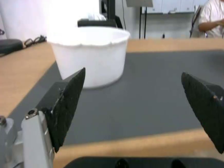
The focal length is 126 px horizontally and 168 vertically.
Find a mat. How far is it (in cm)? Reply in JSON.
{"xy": [153, 90], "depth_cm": 33.4}
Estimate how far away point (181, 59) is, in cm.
52.8
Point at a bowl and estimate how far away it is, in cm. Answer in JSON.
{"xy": [90, 55], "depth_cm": 28.9}
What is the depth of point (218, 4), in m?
1.86
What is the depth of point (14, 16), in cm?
69.9
